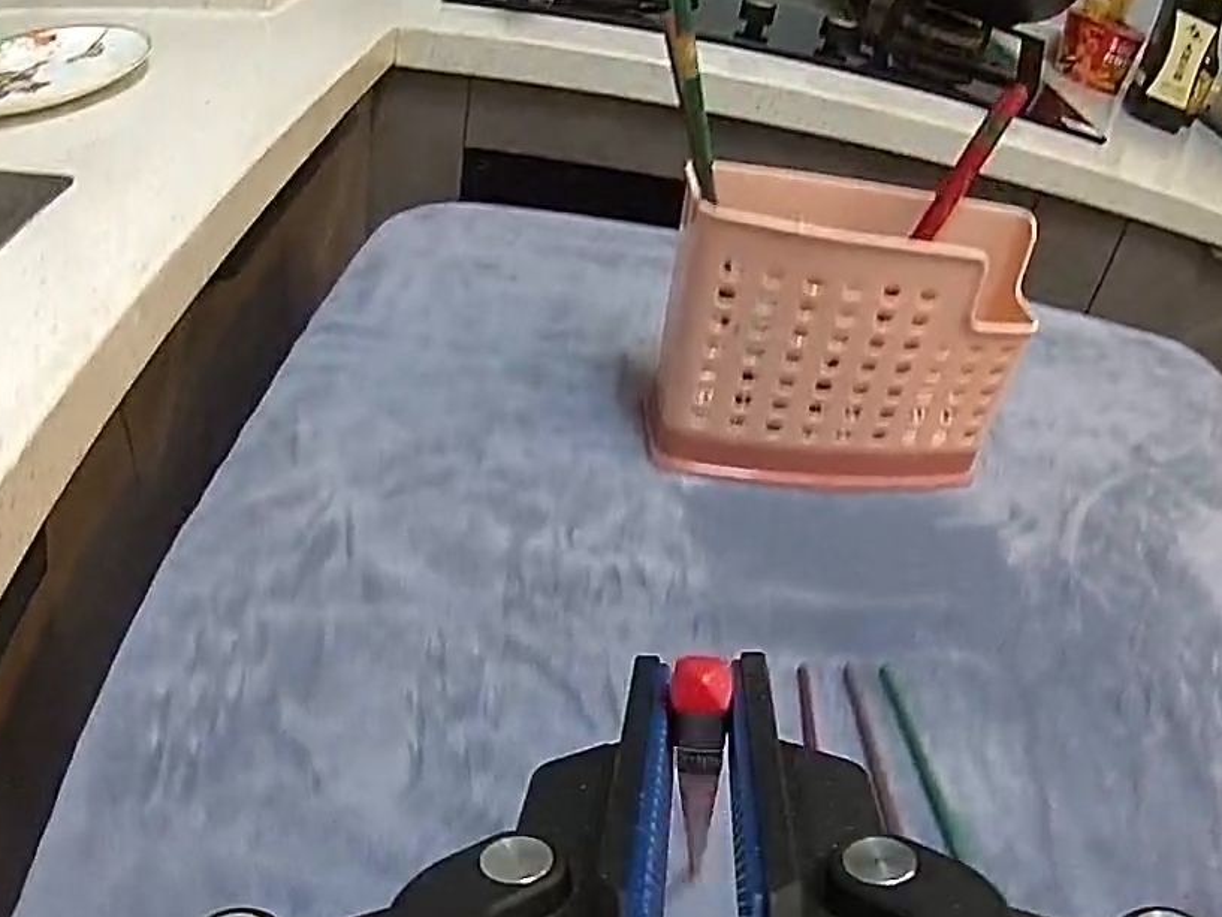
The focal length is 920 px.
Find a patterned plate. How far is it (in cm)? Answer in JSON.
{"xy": [18, 74], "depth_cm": 54.0}
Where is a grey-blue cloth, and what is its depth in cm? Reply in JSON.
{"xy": [409, 602], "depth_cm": 37.4}
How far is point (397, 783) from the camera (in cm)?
30.9
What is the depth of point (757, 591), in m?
0.419
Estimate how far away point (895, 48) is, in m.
1.020
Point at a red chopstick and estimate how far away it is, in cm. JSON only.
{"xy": [1007, 108], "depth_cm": 42.8}
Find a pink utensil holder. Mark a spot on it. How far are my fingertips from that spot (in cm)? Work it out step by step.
Where the fingertips would meet: at (696, 680), depth ≈ 13.1 cm
Pink utensil holder: at (832, 352), depth ≈ 43.4 cm
Ahead = object depth − fingertip depth = 43.4 − 13.1 = 30.3 cm
Right of the fingertips ≈ 6.4 cm
Down from the fingertips ≈ -7.7 cm
Distance = √(ahead² + right² + down²) = √(30.3² + 6.4² + (-7.7)²) = 31.9 cm
